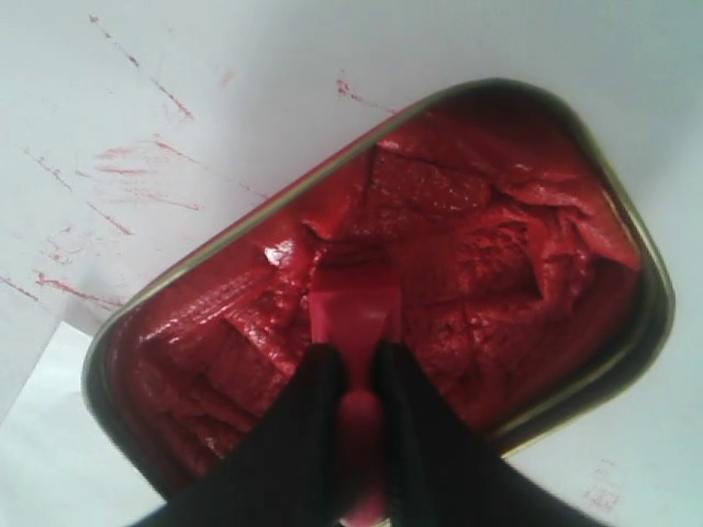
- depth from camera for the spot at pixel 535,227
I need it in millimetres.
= 129
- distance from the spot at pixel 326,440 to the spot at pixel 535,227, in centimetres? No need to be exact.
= 7
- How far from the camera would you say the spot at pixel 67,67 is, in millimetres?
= 157
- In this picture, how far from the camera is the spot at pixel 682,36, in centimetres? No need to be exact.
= 14
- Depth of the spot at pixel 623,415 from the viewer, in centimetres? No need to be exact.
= 17
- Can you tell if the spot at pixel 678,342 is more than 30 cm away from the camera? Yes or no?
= no
